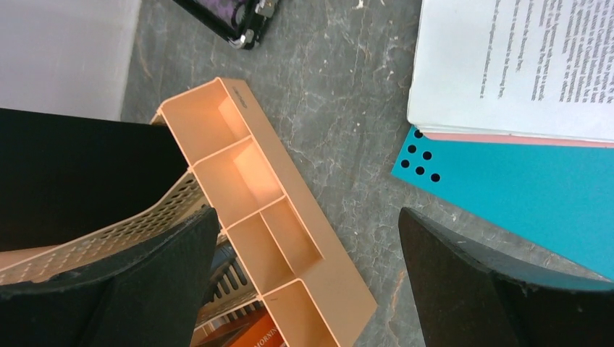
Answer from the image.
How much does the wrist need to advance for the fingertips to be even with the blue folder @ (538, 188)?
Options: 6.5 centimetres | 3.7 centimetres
6.5 centimetres
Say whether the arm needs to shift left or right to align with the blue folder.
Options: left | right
right
